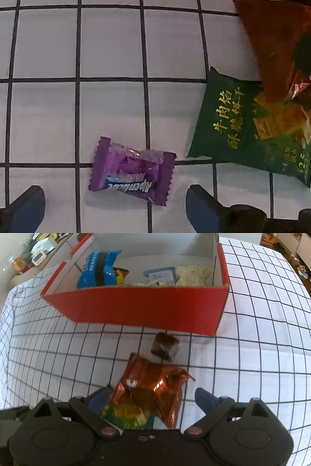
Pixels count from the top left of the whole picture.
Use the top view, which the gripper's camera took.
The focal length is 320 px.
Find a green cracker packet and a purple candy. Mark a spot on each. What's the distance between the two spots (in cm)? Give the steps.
Green cracker packet: pixel (252, 126), depth ≈ 16.5 cm
Purple candy: pixel (132, 173), depth ≈ 15.9 cm
Difference across the image ≈ 7.1 cm
Depth difference = 16.5 - 15.9 = 0.6 cm
Straight-line distance = √(difference across the image² + depth difference²) = √(7.1² + 0.6²) = 7.1 cm
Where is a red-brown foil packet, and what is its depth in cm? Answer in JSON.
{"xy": [277, 40], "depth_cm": 15.9}
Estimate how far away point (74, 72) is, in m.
0.175
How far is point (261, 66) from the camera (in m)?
0.166
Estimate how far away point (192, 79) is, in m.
0.181
